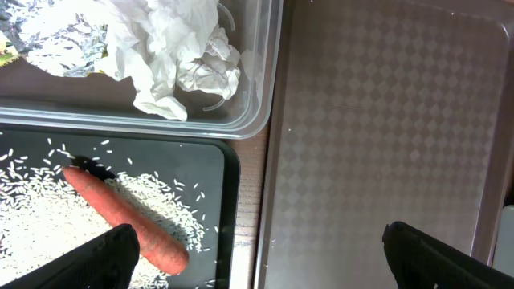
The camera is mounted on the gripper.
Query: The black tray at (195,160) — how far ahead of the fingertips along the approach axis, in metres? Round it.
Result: 0.15 metres forward.
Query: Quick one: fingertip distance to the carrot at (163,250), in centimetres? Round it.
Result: About 16 centimetres from the carrot at (163,250).
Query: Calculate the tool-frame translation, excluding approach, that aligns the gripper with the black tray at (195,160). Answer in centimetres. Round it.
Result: Move 6 centimetres left and 5 centimetres down.
